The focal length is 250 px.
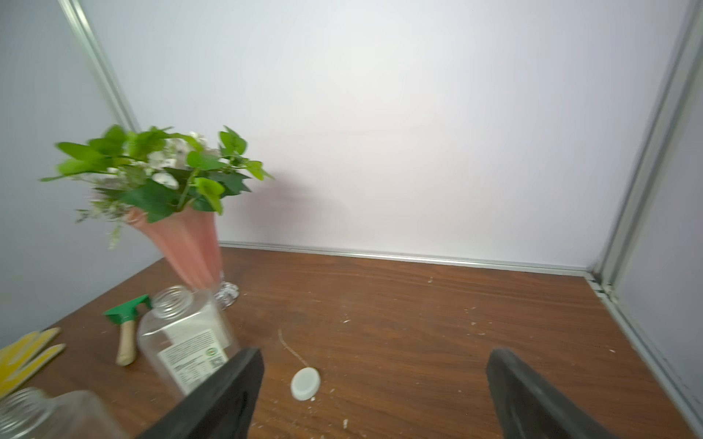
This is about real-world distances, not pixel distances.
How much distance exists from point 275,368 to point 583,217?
1.989ft

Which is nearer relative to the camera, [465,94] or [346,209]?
[465,94]

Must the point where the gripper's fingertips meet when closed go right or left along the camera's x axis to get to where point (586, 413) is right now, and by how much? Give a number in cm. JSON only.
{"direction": "right", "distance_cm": 5.7}

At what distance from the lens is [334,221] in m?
0.648

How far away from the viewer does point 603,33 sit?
35.1 cm

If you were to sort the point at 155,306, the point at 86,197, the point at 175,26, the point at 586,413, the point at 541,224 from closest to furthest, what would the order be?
the point at 586,413 < the point at 155,306 < the point at 541,224 < the point at 175,26 < the point at 86,197

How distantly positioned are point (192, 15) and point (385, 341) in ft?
2.425

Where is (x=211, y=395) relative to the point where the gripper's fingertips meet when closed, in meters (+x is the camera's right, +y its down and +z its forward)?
(-0.042, -0.006, -0.028)

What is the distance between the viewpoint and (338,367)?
391 mm

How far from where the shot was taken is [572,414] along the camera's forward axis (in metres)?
0.063

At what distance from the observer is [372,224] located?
615 mm

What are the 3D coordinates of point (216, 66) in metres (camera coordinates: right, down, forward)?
(-0.339, -0.332, 0.565)

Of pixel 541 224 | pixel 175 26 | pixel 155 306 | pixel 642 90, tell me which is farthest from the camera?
pixel 175 26

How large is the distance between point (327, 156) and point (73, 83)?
66.2 centimetres

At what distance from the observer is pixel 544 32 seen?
0.368 m

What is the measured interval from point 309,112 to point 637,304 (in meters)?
0.695

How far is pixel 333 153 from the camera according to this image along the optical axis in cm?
56.4

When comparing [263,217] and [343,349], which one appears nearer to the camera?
[343,349]

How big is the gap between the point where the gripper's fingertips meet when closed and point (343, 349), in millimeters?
359

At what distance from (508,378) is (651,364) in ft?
1.510

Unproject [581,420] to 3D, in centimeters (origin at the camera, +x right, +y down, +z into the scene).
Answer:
(5.4, 4.6, 6.1)

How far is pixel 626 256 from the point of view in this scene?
0.452 metres

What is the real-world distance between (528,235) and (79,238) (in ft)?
3.498

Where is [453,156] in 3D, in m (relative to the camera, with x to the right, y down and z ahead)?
(0.176, -0.119, 0.483)

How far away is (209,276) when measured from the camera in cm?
51.6

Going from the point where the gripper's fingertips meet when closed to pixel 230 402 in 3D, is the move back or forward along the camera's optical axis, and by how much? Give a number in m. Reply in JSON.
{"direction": "back", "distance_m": 0.020}

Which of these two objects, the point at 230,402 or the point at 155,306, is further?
the point at 155,306
